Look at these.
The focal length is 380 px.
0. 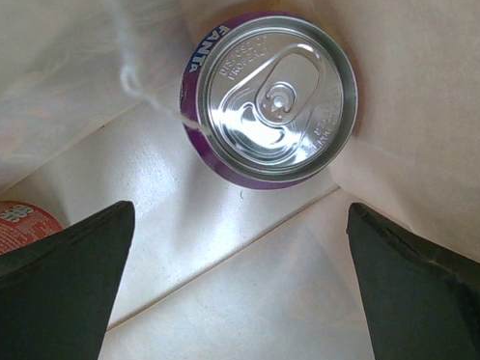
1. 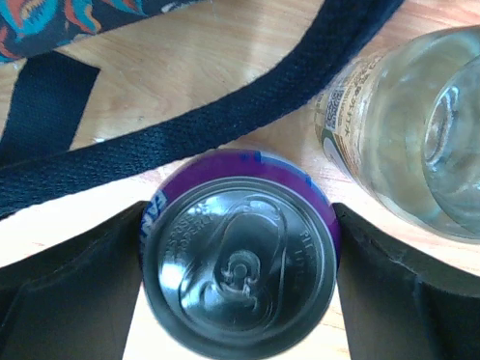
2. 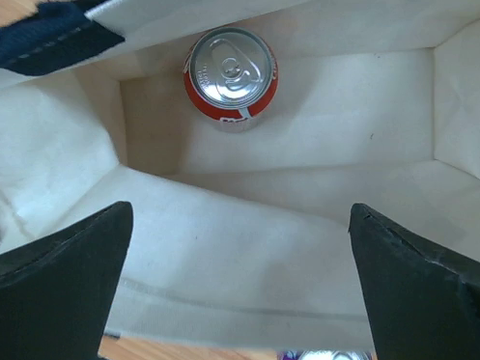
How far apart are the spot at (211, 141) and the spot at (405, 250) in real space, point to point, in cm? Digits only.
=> 27.2
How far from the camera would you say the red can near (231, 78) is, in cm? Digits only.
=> 24.1
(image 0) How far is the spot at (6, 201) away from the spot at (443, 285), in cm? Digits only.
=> 23.3
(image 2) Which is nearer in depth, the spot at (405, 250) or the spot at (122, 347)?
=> spot at (405, 250)
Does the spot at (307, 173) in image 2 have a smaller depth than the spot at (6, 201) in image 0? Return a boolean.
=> False
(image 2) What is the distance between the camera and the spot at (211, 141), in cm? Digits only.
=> 35.3
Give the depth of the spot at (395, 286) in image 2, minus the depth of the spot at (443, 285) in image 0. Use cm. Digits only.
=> 2.8
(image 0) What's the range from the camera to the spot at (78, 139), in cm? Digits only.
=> 22.3
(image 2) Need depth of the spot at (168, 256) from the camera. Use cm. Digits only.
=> 21.1
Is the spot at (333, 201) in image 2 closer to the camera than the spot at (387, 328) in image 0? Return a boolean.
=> False
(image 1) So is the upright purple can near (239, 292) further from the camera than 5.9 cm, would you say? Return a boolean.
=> True
